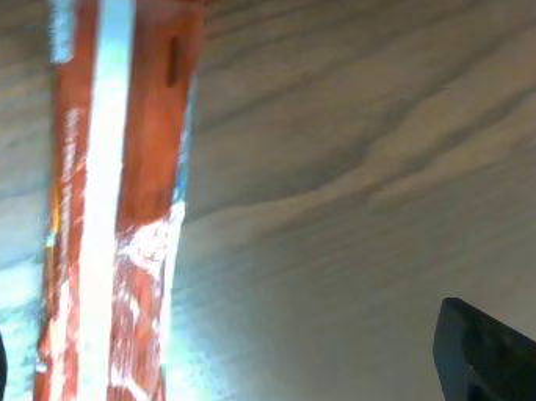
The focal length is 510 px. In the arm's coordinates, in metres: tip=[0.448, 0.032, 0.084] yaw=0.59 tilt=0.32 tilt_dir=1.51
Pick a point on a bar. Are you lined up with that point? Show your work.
Bar: at (112, 201)
Where the gripper would land: (167, 243)
Gap right in the image ≈ -0.016 m
Gap up in the image ≈ 0.016 m
Image right, in the arm's axes = (cos(yaw), sin(yaw)) = (cos(0.59), sin(0.59)) = (0.831, 0.556)
Image up, in the arm's axes = (-sin(yaw), cos(yaw)) = (-0.556, 0.831)
Move = gap right × image right + gap up × image up = -0.016 × (0.831, 0.556) + 0.016 × (-0.556, 0.831) = (-0.022, 0.004) m
Target = tip + move = (0.448, 0.032) + (-0.022, 0.004) = (0.426, 0.036) m
Distance to move = √((-0.022)² + 0.004²) = 0.022 m
Lined up (within 0.02 m)? 0.022 ≥ 0.02, so no
